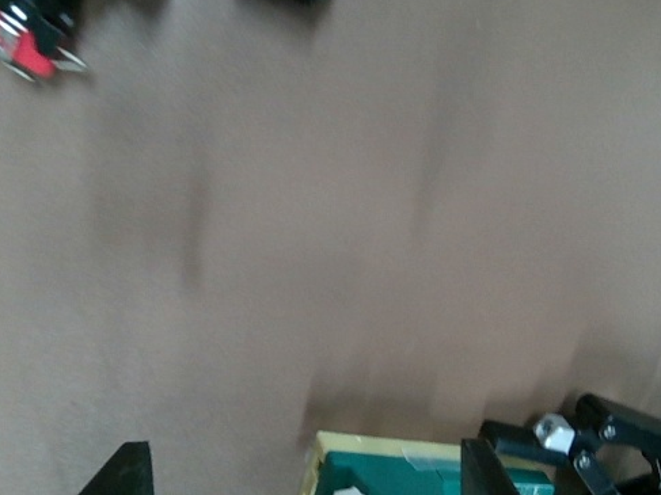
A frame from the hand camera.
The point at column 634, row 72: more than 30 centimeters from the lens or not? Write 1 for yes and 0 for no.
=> 0
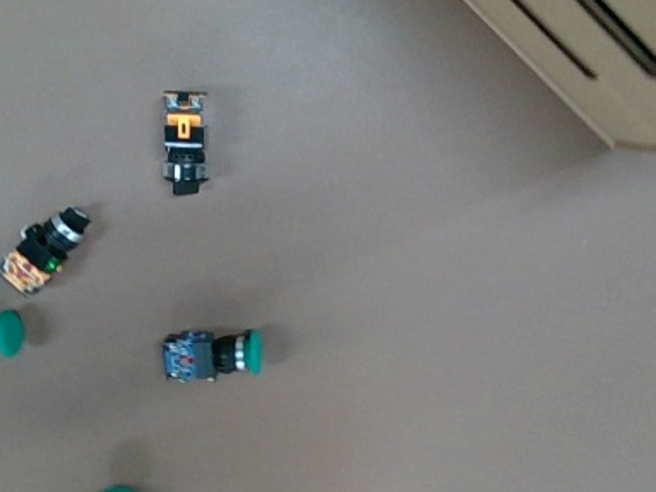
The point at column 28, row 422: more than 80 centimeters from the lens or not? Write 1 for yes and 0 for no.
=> 0
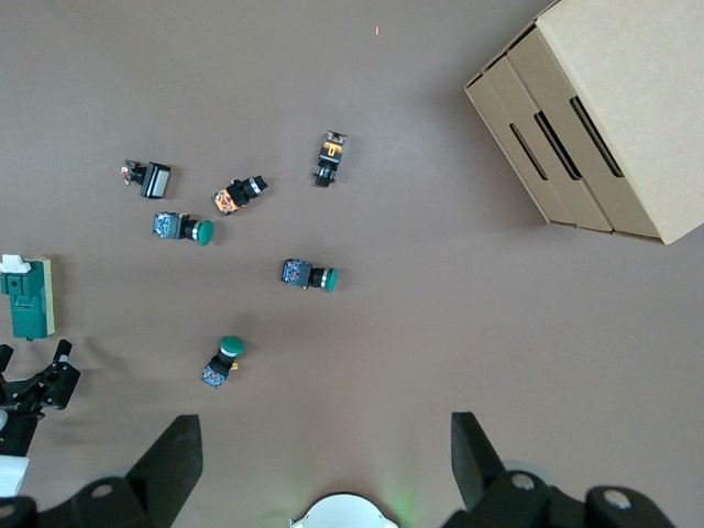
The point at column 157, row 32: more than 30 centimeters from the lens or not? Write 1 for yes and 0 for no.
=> 1
